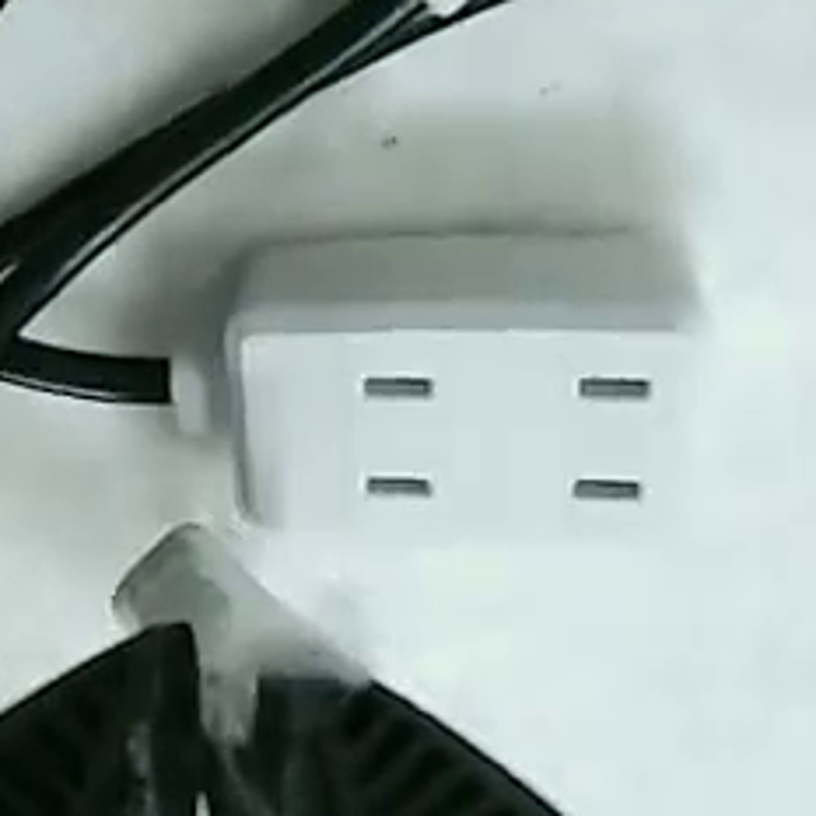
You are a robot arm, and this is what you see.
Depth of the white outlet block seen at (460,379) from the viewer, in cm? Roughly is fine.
16 cm
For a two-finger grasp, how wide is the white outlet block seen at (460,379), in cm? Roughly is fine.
3 cm
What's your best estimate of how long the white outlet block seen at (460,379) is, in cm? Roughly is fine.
5 cm
